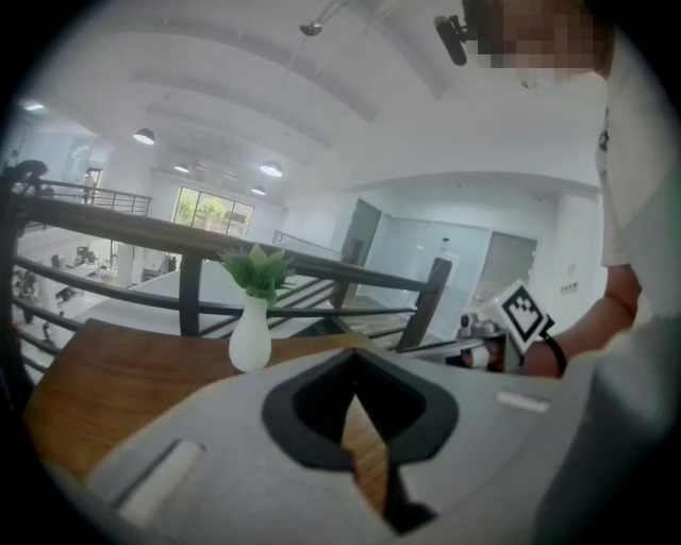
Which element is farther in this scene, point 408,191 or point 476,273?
point 408,191

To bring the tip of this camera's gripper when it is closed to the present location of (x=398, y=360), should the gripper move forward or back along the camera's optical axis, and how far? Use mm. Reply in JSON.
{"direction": "back", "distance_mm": 26}

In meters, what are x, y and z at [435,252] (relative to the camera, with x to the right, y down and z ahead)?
(1.958, -0.385, 3.317)

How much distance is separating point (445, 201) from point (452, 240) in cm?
92.5

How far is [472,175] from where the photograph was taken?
120.9cm

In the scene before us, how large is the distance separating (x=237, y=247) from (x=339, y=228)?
3.252 m

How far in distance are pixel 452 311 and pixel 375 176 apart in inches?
114.92

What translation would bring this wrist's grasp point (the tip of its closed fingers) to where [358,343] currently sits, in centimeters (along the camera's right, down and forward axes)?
(3.4, 25.6, 53.0)

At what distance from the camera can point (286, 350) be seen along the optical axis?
1.483ft

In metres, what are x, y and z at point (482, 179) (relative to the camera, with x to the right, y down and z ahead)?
(1.345, -0.909, 1.195)

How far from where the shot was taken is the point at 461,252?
9.514ft

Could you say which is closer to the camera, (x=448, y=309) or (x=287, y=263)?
(x=287, y=263)

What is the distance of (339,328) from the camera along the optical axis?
215.5 centimetres

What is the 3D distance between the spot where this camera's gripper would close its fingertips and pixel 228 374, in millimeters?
390

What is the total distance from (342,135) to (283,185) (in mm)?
3248

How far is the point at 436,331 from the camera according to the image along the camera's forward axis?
9.945 ft

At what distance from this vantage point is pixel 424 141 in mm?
1603

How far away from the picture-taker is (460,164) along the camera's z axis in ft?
4.099

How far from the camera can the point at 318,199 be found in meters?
4.196

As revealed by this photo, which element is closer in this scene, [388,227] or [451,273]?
[451,273]

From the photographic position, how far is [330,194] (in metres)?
3.568

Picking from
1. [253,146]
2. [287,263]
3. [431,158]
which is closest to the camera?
[287,263]

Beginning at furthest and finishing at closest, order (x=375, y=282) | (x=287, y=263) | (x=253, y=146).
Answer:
(x=253, y=146) → (x=375, y=282) → (x=287, y=263)

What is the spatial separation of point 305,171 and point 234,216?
10.278 ft

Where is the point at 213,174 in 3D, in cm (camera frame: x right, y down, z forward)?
(-457.7, -327.1, 401.5)

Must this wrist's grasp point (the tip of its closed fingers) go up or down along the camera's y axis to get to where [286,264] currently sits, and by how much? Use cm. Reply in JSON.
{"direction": "up", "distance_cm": 6.6}

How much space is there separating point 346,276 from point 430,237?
3433mm
